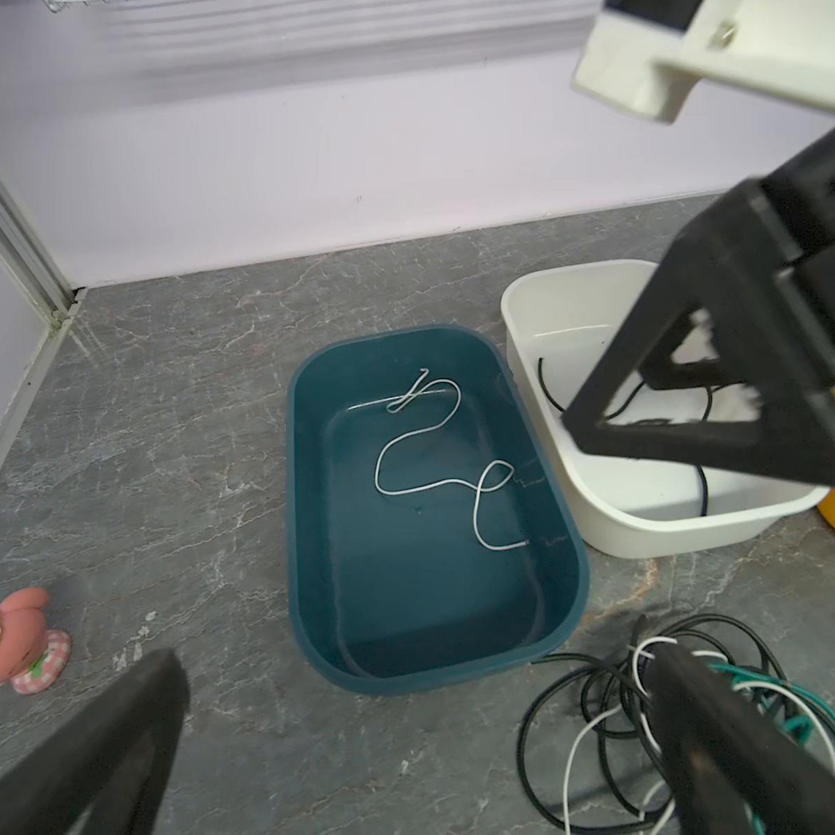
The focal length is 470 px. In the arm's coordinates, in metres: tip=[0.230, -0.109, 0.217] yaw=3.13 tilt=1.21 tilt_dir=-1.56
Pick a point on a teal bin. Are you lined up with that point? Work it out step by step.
Teal bin: at (418, 610)
Going straight down, the gripper lands at: (423, 804)
Error right in the image ≈ 0.000 m
Error up in the image ≈ 0.093 m
Image right, in the arm's axes = (cos(yaw), sin(yaw)) = (cos(3.13), sin(3.13)) = (-1.000, 0.012)
Image up, in the arm's axes = (-sin(yaw), cos(yaw)) = (-0.012, -1.000)
Move = error right × image right + error up × image up = 0.000 × (-1.000, 0.012) + 0.093 × (-0.012, -1.000) = (-0.001, -0.093) m
Target = tip + move = (0.230, -0.109) + (-0.001, -0.093) = (0.229, -0.202) m
Distance to move = √((-0.001)² + (-0.093)²) = 0.093 m
Lined up (within 0.02 m)? 0.093 ≥ 0.02, so no
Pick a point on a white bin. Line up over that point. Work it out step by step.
White bin: at (575, 308)
Going straight down, the gripper lands at: (423, 804)
Error right in the image ≈ 0.158 m
Error up in the image ≈ 0.342 m
Image right, in the arm's axes = (cos(yaw), sin(yaw)) = (cos(3.13), sin(3.13)) = (-1.000, 0.012)
Image up, in the arm's axes = (-sin(yaw), cos(yaw)) = (-0.012, -1.000)
Move = error right × image right + error up × image up = 0.158 × (-1.000, 0.012) + 0.342 × (-0.012, -1.000) = (-0.162, -0.340) m
Target = tip + move = (0.230, -0.109) + (-0.162, -0.340) = (0.068, -0.449) m
Distance to move = √((-0.162)² + (-0.340)²) = 0.377 m
Lined up to begin with (within 0.02 m)? 0.377 ≥ 0.02, so no
